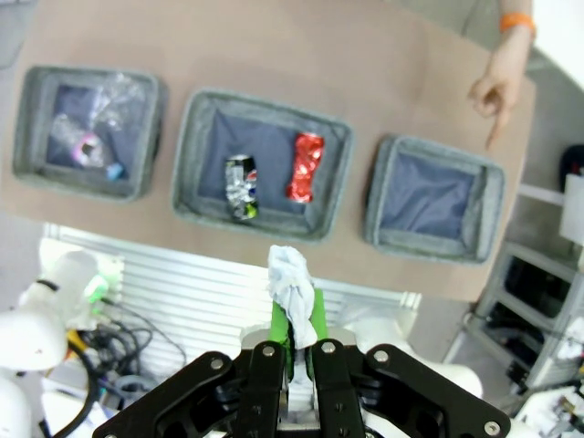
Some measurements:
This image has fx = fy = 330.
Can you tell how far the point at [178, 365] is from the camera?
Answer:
about 85.2 cm
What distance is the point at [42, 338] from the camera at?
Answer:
about 42.5 cm
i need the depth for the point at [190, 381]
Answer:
about 9.1 cm
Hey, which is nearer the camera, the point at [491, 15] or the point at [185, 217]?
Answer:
the point at [185, 217]
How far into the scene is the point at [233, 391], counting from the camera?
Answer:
about 9.8 cm
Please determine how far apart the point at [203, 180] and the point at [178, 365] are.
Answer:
about 55.9 cm
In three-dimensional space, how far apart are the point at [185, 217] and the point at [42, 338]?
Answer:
about 33.1 cm
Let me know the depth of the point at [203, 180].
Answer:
about 60.0 cm
